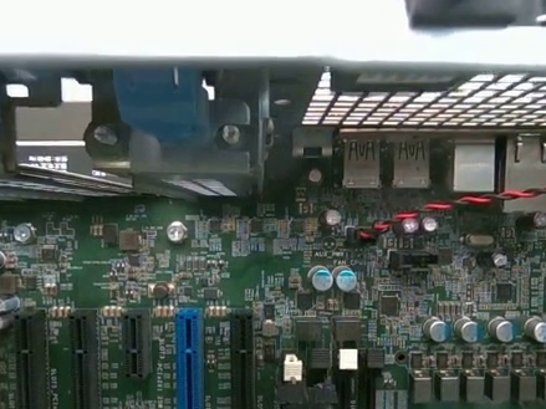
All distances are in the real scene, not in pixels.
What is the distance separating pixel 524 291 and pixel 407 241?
0.052 metres

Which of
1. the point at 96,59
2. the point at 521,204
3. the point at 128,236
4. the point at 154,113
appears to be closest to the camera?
the point at 96,59

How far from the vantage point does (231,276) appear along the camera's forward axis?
0.627 ft

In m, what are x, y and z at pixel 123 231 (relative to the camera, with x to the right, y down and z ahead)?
(-0.058, 0.011, 0.190)

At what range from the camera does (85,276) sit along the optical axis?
19.0 centimetres

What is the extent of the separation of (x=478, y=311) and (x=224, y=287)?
0.334 ft

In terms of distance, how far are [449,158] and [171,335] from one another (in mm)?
123

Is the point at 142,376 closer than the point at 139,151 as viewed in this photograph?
No

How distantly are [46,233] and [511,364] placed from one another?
0.631 feet

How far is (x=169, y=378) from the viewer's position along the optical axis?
190 mm

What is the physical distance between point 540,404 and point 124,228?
0.598 feet

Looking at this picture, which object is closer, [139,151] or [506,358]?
[139,151]

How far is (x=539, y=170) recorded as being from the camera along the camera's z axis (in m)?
0.165

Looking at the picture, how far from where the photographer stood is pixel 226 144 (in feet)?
0.271

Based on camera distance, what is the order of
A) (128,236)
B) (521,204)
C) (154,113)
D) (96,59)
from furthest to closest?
1. (128,236)
2. (521,204)
3. (154,113)
4. (96,59)

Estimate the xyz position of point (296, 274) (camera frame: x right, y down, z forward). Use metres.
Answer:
(0.009, 0.027, 0.191)

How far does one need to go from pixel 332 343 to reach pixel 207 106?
135mm

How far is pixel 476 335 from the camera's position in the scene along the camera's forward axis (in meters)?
0.191

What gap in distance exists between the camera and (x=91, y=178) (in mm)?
116

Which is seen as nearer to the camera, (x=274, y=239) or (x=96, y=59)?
(x=96, y=59)

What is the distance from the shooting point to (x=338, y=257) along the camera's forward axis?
0.192 metres

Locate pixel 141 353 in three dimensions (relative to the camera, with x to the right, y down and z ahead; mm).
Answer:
(-50, 56, 181)

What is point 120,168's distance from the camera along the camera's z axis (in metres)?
0.086
